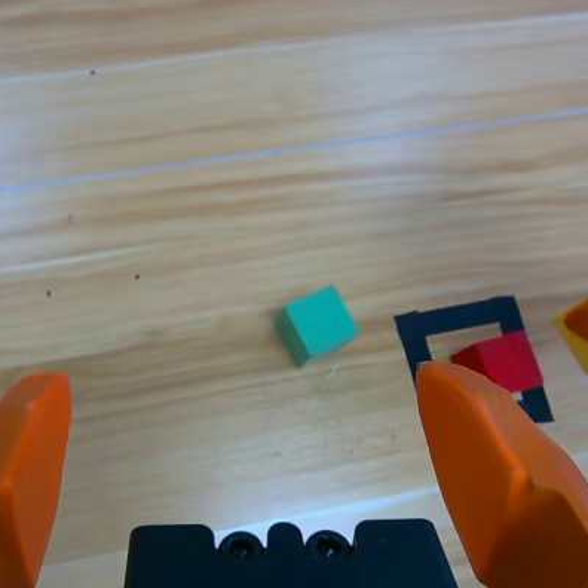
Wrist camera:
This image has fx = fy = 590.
If a finger tracing straight across the picture must touch the red cube @ (505, 360) before the green cube @ (315, 325), does it start from the right or left?
=> right
Counting sideways only, which of the green cube @ (315, 325) or the red cube @ (505, 360) sits farther from the right side of the frame?
=> the green cube
